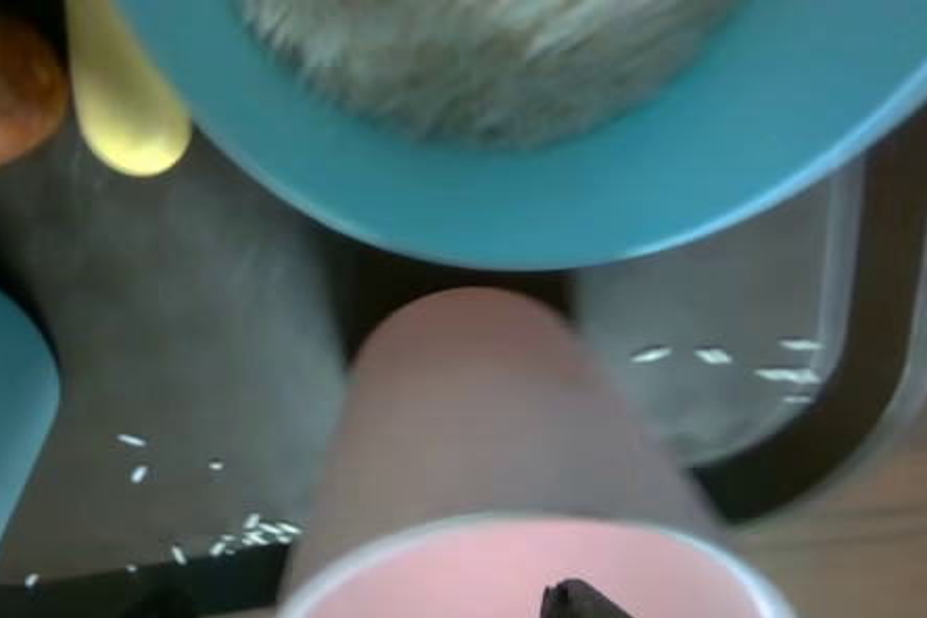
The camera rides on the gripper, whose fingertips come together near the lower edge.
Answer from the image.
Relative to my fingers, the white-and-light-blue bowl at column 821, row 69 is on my right.
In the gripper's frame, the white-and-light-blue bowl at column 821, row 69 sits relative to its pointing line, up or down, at 2.7 inches up.
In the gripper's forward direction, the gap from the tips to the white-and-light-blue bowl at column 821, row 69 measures 1.2 inches.
